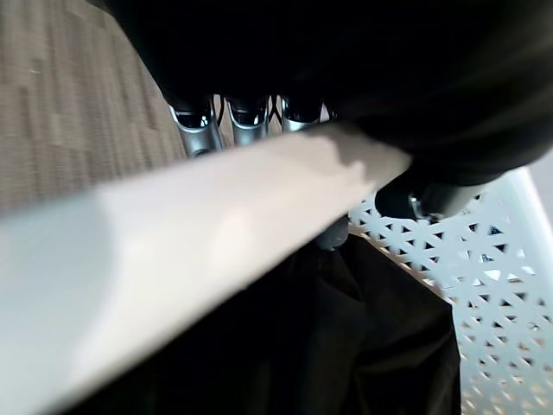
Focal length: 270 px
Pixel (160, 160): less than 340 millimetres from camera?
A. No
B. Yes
A
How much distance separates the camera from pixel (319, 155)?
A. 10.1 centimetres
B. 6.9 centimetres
B
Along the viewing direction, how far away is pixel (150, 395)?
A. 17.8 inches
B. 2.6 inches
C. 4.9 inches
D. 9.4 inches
B
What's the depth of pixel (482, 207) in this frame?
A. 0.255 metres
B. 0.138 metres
B
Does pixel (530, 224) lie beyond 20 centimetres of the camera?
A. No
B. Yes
A
